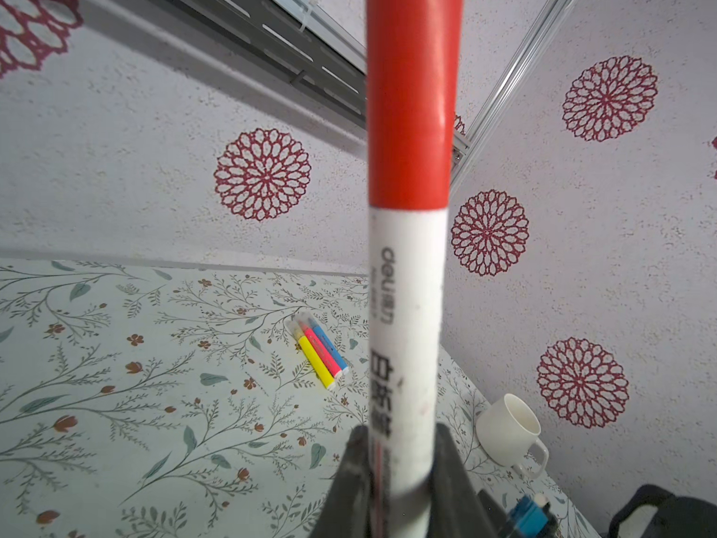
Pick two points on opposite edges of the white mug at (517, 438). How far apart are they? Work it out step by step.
Real span ≈ 10.9 cm
Opposite edges: (492, 460), (538, 421)
Apparent span = sqrt((538 - 492)^2 + (460 - 421)^2) = 60 px
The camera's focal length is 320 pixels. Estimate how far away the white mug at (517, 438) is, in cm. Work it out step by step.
Depth = focal length * real span / apparent span = 320 * 10.9 / 60 = 58.1 cm
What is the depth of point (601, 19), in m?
0.684
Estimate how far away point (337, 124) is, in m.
0.592
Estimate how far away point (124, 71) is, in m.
0.384
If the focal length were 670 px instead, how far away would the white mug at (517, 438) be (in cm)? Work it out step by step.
Depth = focal length * real span / apparent span = 670 * 10.9 / 60 = 121.7 cm
